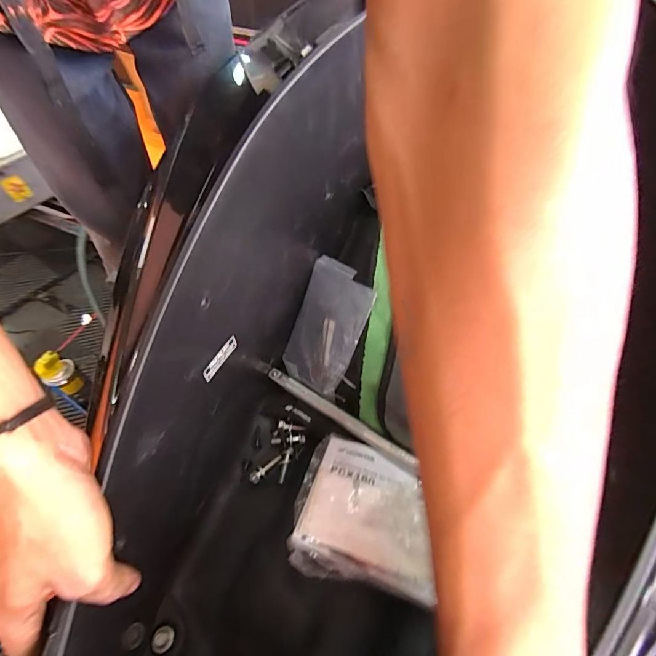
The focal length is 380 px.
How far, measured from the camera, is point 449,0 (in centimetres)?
9.3

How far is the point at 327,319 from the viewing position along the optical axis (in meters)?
0.405

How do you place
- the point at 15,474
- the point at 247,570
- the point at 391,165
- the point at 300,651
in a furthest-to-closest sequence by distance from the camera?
1. the point at 247,570
2. the point at 300,651
3. the point at 15,474
4. the point at 391,165

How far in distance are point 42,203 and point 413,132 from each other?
4.332 ft

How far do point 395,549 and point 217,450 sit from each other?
214mm

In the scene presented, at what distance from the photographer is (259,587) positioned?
13.63 inches

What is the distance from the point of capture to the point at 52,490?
198 mm

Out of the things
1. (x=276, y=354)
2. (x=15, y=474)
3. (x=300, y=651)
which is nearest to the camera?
(x=15, y=474)

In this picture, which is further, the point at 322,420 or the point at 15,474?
the point at 322,420

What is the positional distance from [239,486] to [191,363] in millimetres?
146

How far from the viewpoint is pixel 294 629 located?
323 mm

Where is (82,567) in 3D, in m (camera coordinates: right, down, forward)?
(-0.132, 0.128, 0.203)

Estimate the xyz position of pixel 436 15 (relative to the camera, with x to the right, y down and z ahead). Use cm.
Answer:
(2.7, -8.0, 9.6)

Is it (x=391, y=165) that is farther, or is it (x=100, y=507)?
(x=100, y=507)

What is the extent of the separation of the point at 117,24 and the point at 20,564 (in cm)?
50.6

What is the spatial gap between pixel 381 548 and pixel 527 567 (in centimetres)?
21.5

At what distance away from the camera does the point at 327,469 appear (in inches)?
13.81

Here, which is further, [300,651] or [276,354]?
[276,354]

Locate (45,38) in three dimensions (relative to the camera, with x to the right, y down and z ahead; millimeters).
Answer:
(-294, -302, 394)

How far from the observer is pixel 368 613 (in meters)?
0.310

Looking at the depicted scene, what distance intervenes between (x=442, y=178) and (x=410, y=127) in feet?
0.067

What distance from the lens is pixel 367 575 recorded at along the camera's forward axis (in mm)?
291

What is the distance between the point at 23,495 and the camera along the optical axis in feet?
0.623
